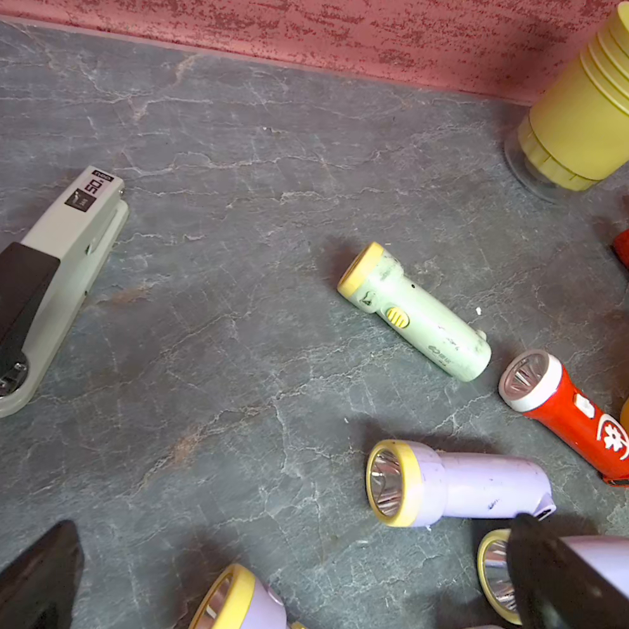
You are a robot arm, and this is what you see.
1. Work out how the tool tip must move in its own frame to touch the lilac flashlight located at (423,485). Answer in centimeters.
right by 7, then down by 11, then forward by 11
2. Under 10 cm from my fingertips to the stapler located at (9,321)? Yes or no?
no
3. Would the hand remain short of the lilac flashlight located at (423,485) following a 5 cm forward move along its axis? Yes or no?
yes
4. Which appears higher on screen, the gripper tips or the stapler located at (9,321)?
the stapler located at (9,321)
